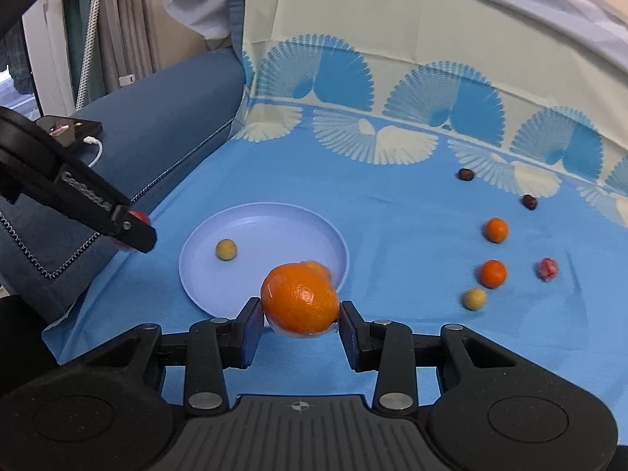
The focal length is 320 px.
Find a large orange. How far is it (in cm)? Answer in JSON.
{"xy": [300, 302], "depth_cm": 12.8}
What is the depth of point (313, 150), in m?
0.612
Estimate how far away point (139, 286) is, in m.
0.351
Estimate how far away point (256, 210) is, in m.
0.441
